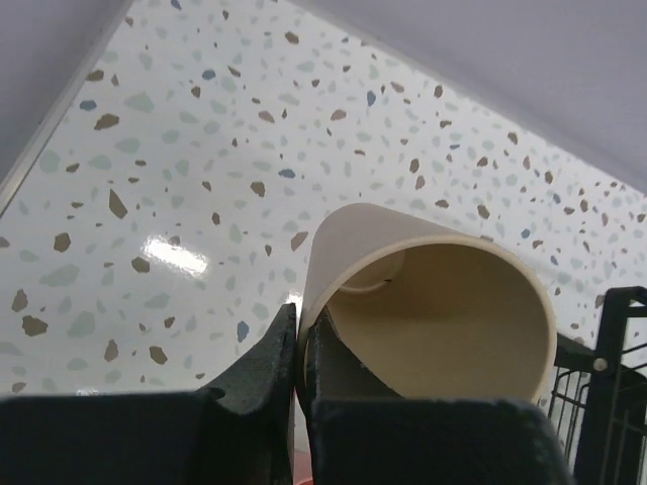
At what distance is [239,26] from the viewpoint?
1.553 ft

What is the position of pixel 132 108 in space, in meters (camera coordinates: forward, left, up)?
(0.423, 0.213, 0.149)

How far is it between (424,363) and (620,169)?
611 millimetres

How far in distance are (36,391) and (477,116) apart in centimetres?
60.1

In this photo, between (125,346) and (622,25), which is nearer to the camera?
(125,346)

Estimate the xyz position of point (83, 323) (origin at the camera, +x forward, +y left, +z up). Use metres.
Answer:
(0.376, 0.238, -0.075)

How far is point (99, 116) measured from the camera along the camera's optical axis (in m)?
0.412

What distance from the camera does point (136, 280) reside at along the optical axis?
1.298 feet

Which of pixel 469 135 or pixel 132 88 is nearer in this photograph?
pixel 132 88

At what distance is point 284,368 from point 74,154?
1.374ft

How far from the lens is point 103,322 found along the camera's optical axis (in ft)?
1.251

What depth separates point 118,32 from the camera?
433 mm

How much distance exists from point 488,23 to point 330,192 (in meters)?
0.279

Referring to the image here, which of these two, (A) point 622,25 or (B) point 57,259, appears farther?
(A) point 622,25

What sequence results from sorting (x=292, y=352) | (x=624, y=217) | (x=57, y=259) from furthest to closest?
(x=624, y=217)
(x=57, y=259)
(x=292, y=352)

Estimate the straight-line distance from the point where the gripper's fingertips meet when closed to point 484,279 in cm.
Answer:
7.0

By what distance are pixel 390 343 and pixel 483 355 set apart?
5.0 centimetres

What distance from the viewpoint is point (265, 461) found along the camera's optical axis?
0.172 ft

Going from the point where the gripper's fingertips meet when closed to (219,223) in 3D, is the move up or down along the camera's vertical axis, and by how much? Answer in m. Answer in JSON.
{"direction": "up", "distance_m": 0.048}

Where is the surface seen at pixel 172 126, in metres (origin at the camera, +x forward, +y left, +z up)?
(0.431, 0.173, 0.131)

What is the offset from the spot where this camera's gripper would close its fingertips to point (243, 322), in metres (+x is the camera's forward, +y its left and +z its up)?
(0.269, 0.084, -0.057)

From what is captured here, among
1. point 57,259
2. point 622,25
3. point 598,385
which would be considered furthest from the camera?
point 622,25

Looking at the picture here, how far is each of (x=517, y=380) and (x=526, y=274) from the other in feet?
0.141

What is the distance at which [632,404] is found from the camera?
0.471 meters

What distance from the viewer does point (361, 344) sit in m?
0.194

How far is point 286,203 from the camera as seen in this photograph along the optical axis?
0.451 m

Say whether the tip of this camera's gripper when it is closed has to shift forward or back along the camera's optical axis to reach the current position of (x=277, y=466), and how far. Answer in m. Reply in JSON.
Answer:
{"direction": "back", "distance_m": 0.092}
